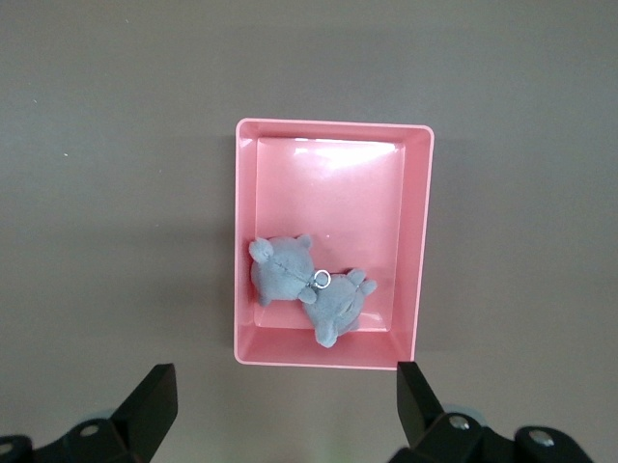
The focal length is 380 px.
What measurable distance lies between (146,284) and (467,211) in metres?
0.51

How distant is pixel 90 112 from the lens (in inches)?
21.53

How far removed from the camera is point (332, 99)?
54.0cm

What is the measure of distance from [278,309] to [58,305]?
35.5 cm

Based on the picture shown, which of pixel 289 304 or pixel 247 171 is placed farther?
pixel 289 304

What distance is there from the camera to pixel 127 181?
562mm

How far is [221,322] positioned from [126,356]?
0.561ft

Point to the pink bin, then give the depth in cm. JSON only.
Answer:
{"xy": [337, 184], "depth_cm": 55.9}

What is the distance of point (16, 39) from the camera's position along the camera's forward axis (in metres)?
0.53

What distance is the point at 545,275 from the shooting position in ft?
1.89

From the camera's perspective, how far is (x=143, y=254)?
0.58 m

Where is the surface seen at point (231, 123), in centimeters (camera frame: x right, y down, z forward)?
(-11.7, -16.0, 54.7)

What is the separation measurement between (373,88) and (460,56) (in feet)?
0.43

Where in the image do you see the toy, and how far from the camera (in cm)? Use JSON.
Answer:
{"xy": [304, 285], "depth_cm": 52.5}

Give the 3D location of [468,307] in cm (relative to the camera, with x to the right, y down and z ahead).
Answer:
(24.8, 11.7, 58.7)

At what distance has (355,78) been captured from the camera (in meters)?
0.54

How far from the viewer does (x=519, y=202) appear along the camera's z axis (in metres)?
0.56

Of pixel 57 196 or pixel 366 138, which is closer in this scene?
pixel 366 138
